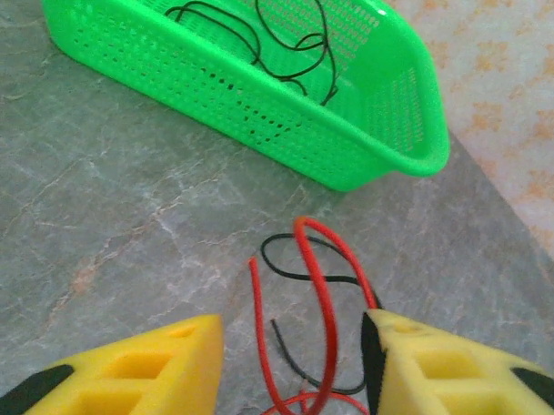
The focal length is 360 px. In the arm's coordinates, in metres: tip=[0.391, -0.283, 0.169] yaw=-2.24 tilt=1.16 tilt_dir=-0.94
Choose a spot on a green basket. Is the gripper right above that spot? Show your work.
Green basket: at (380, 126)
Spot straight below the gripper: (153, 398)
Offset right in the picture ≈ 0.181 m
Offset up in the picture ≈ 0.276 m
Picture right, in the arm's axes = (cos(yaw), sin(yaw)) = (cos(-2.24), sin(-2.24)) = (-0.620, -0.784)
Picture up, in the arm's axes = (-sin(yaw), cos(yaw)) = (0.784, -0.620)
Move = offset right × picture right + offset up × picture up = 0.181 × (-0.620, -0.784) + 0.276 × (0.784, -0.620) = (0.104, -0.313) m
Goal = tip + move = (0.391, -0.283) + (0.104, -0.313) = (0.495, -0.596) m
Length of the move = √(0.104² + (-0.313)²) = 0.330 m
Lined up (within 0.02 m)? 0.330 ≥ 0.02, so no
